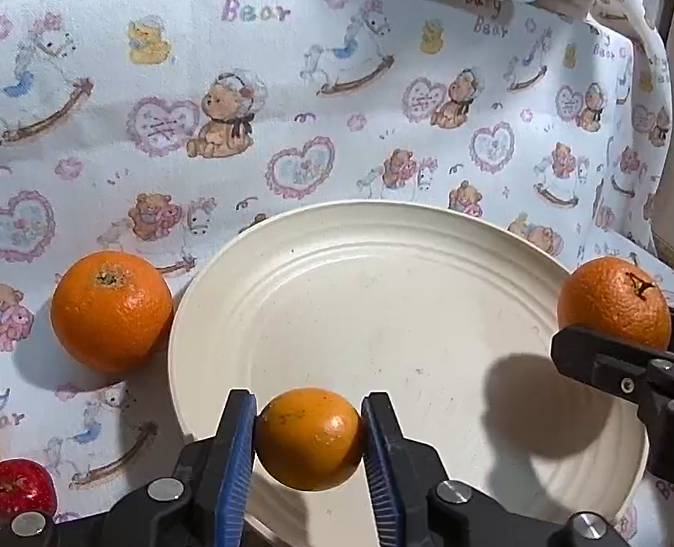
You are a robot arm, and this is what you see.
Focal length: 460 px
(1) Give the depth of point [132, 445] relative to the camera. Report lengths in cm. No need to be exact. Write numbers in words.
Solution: fifteen centimetres
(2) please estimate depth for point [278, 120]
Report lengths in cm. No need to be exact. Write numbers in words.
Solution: nineteen centimetres
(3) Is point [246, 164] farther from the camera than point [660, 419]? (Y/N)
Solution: Y
